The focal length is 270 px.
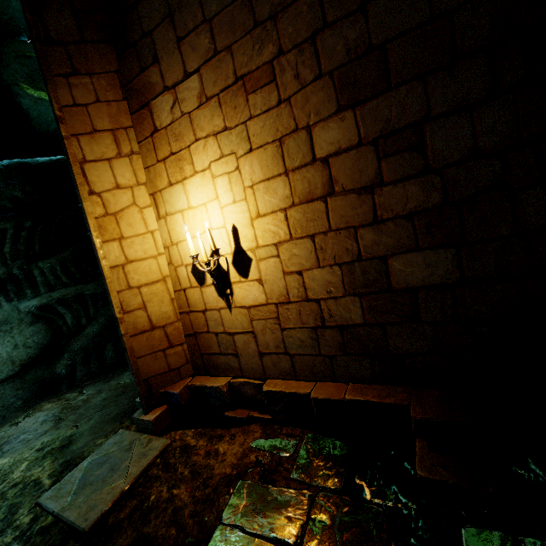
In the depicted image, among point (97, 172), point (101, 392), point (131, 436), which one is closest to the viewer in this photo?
point (97, 172)

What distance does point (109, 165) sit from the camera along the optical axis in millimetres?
3523

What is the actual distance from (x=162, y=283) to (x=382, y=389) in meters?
3.06

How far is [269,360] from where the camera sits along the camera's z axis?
3.41 m

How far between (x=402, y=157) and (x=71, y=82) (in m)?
3.92

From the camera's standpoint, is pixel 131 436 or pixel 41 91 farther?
pixel 41 91

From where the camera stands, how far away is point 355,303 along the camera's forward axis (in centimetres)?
274

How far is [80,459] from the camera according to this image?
3.71m

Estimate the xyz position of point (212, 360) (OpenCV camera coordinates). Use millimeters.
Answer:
(-868, 1244, 3883)

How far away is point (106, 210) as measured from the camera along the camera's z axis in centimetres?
357

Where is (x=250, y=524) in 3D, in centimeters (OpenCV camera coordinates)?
(-20, 220, 239)

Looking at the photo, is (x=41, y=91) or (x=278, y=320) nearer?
(x=278, y=320)

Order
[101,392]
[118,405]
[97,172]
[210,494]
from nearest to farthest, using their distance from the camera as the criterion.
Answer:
1. [210,494]
2. [97,172]
3. [118,405]
4. [101,392]

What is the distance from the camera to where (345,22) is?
224 centimetres

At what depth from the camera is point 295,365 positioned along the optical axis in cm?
324

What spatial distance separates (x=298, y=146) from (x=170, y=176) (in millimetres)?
1744

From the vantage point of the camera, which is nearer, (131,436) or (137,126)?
(137,126)

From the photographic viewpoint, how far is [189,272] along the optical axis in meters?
3.68

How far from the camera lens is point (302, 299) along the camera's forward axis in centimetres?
300

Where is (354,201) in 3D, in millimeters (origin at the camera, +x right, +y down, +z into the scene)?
(752, -657, 2520)

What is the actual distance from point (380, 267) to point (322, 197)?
0.86 m

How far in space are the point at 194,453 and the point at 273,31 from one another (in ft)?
15.0

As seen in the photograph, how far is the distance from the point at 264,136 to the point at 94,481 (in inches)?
173
